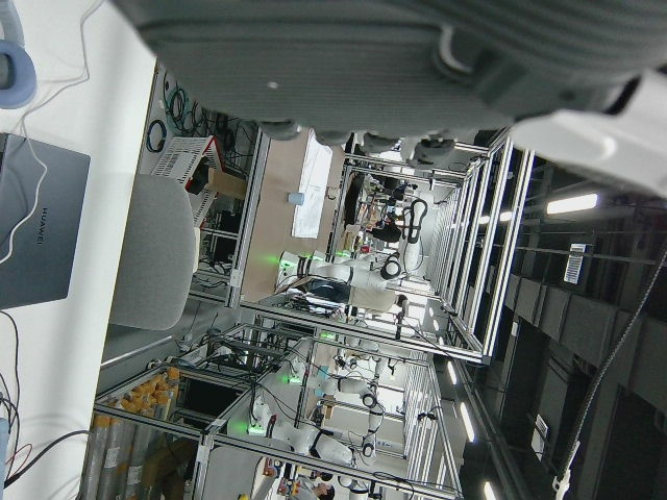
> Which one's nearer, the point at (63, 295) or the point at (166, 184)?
point at (63, 295)
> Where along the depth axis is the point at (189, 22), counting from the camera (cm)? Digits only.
9.4
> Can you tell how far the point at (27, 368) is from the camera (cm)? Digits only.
94.9
